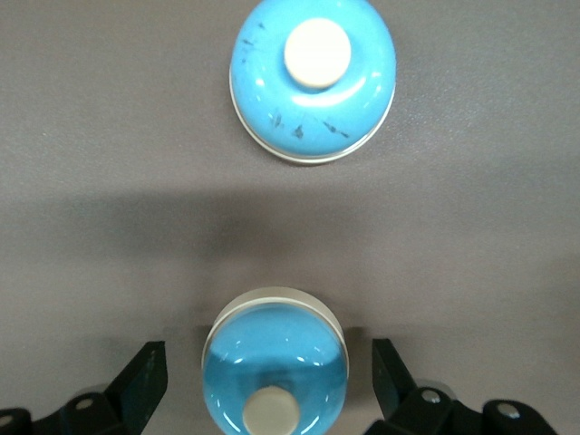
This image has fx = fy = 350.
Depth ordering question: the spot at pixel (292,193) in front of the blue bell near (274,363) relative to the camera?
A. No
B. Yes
A
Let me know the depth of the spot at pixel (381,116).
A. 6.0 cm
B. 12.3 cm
B
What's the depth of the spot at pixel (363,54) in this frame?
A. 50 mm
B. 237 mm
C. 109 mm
C
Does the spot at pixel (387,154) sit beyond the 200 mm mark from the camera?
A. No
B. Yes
A
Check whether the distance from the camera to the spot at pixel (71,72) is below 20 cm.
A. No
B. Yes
B
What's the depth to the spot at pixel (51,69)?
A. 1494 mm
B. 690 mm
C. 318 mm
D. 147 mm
D
